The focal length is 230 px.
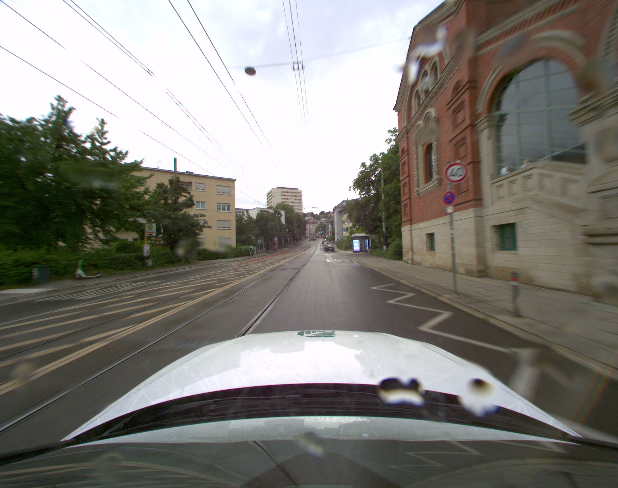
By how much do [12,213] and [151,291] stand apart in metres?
10.8

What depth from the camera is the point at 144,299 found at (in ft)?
23.7

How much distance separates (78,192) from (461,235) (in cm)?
2081

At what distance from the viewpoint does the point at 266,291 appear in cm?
758

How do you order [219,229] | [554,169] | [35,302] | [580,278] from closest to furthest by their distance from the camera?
1. [580,278]
2. [554,169]
3. [35,302]
4. [219,229]

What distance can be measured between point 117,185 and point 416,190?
19148 mm

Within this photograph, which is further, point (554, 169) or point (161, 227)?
point (161, 227)

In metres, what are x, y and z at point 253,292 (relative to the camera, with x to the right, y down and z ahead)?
(-1.95, 1.61, 7.53)

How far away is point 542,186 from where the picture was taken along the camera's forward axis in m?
6.65

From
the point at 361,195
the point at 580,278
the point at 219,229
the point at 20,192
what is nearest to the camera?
the point at 580,278

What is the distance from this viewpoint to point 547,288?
639cm

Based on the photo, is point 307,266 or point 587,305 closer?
point 587,305

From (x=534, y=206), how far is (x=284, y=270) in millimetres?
11689

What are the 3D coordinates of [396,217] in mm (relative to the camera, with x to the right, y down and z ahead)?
(7839, -2353, 21869)

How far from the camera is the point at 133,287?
32.4 feet

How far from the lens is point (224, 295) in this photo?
7249mm

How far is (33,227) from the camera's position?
14.5 m

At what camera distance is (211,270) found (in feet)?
53.1

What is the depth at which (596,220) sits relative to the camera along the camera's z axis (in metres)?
4.99

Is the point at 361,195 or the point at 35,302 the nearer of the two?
the point at 35,302

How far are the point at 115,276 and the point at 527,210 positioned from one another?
1919 cm

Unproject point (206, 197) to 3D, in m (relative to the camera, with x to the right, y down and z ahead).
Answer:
(-16.38, -6.86, 35.58)

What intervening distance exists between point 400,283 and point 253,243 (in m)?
40.8
